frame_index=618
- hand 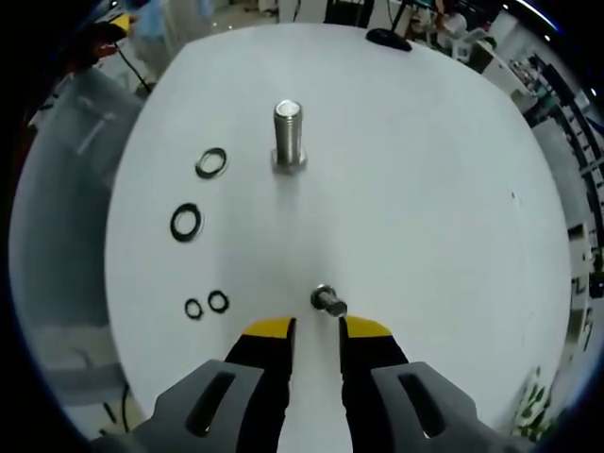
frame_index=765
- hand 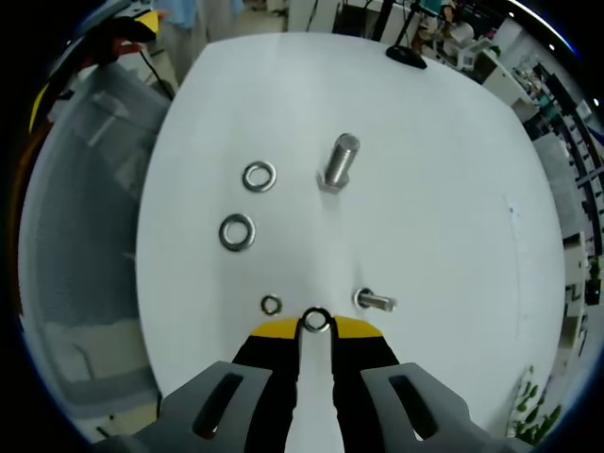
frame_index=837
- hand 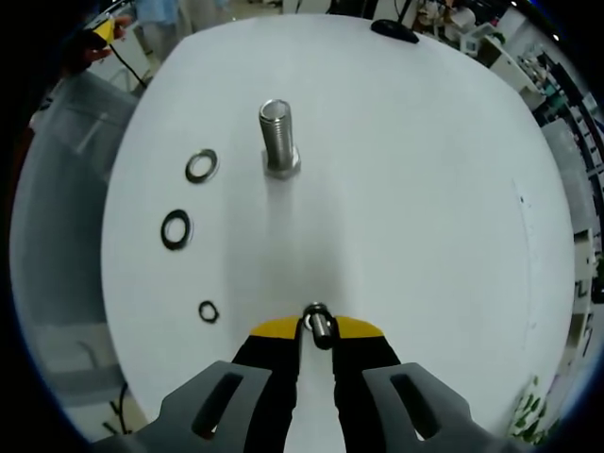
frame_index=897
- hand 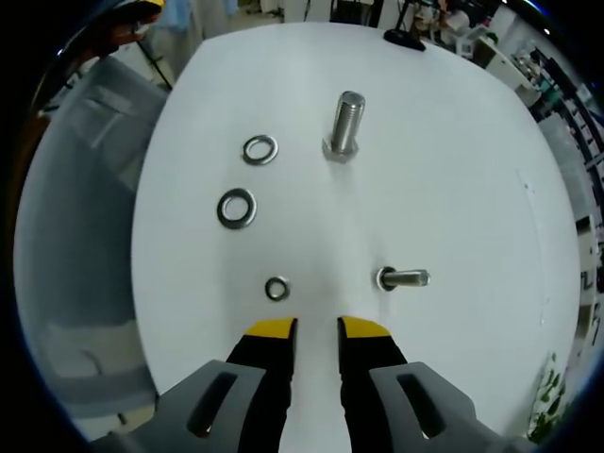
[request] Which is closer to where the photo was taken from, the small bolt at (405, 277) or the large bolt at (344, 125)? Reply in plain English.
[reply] The small bolt.
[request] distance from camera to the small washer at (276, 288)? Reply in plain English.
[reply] Close to 144 mm.
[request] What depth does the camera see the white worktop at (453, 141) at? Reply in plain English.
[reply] It's roughly 188 mm from the lens.
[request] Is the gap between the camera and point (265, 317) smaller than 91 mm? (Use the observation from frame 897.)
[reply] No
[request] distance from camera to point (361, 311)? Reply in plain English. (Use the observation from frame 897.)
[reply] Around 141 mm.
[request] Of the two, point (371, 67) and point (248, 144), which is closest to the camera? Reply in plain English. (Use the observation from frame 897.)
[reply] Point (248, 144) is nearer.
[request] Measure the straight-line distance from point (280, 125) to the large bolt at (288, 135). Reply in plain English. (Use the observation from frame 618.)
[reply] They're about 10 mm apart.
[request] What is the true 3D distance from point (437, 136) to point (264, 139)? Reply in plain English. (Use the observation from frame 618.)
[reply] My estimate is 213 mm.
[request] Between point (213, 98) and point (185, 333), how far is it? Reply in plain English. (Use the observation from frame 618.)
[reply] Around 259 mm.
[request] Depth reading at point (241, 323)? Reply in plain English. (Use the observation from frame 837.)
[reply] 133 mm or so.
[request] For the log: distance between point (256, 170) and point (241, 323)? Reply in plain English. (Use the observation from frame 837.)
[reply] Close to 122 mm.
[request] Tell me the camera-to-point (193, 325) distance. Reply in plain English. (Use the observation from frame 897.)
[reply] About 134 mm.
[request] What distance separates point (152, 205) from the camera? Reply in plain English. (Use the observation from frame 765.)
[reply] About 176 mm.
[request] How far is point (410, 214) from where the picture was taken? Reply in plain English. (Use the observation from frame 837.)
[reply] Around 156 mm.
